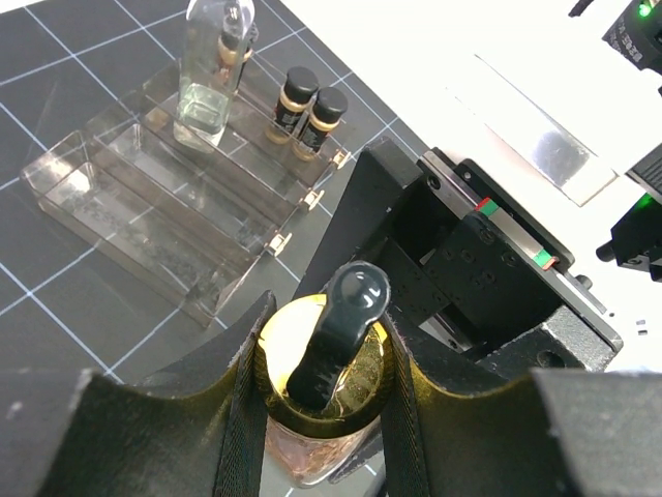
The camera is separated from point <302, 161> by 56.9 cm.
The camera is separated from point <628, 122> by 7.8 cm.
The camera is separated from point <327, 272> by 17.0 cm.
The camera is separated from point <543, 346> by 12.2 cm.
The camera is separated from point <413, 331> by 10.4 cm.
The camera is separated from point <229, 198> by 51.1 cm.
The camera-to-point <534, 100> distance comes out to 8.5 cm.
